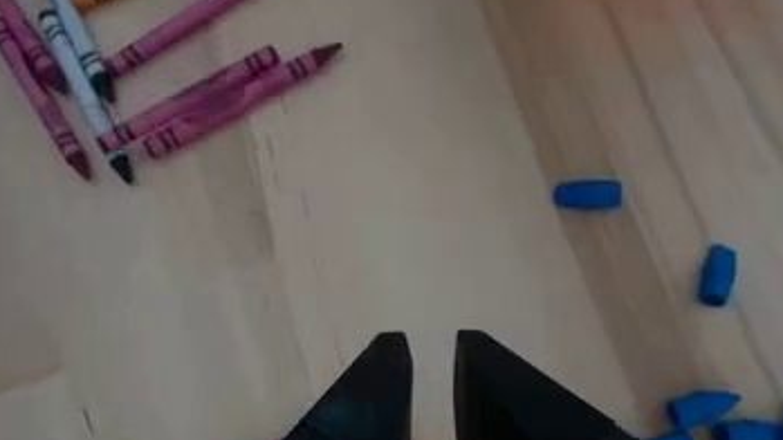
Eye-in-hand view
[request] Would a hand coming straight in from the left edge of the frame pass the magenta crayon at pixel (30, 43)'s horizontal position before reaching the purple crayon at pixel (185, 131)'s?
[reply] yes
[request] Dragging the mouse pointer from the magenta crayon at pixel (30, 43) to the purple crayon at pixel (185, 131) in this image, which way would it move, left or right?
[reply] right
